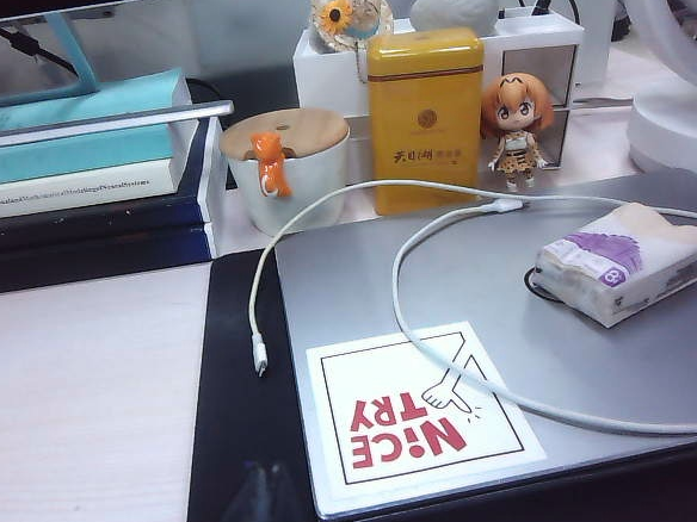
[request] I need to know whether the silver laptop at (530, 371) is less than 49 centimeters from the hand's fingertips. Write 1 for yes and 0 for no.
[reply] 1
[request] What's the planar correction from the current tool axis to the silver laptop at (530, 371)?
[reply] 10.7 centimeters right, then 10.2 centimeters down
